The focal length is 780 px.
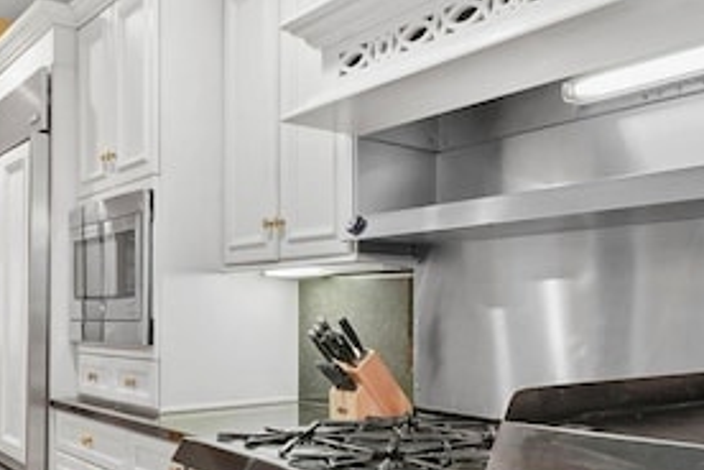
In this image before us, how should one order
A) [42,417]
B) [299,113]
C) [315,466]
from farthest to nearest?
[42,417], [299,113], [315,466]

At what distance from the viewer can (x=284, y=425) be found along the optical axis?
2.26 metres

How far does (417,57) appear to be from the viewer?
1.73 meters

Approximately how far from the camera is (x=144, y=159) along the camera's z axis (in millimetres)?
2739

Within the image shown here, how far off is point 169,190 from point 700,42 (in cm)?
174

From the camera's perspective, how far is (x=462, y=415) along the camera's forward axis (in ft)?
7.14

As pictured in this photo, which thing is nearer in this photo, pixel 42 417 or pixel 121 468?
pixel 121 468

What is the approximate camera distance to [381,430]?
6.50 feet

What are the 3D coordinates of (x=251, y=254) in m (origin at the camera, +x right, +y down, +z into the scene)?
(-0.32, 0.07, 2.57)

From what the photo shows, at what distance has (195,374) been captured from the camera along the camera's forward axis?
2.63 m

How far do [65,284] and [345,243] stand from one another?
152 cm

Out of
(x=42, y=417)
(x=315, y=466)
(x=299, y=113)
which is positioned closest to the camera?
(x=315, y=466)

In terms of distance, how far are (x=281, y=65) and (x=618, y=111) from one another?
109cm

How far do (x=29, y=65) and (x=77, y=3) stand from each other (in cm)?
43

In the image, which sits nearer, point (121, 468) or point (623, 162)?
point (623, 162)

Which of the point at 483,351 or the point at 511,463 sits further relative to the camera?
the point at 483,351

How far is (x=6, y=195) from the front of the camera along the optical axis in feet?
11.6

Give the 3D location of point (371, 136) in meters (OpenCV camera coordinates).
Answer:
(0.06, -0.27, 2.22)

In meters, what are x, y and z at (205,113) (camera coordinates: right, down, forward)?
(-0.49, -0.40, 2.76)

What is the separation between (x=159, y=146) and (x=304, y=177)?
591 millimetres

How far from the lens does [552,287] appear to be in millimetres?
1957

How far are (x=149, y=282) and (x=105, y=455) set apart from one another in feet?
2.05

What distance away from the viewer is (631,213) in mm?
1658
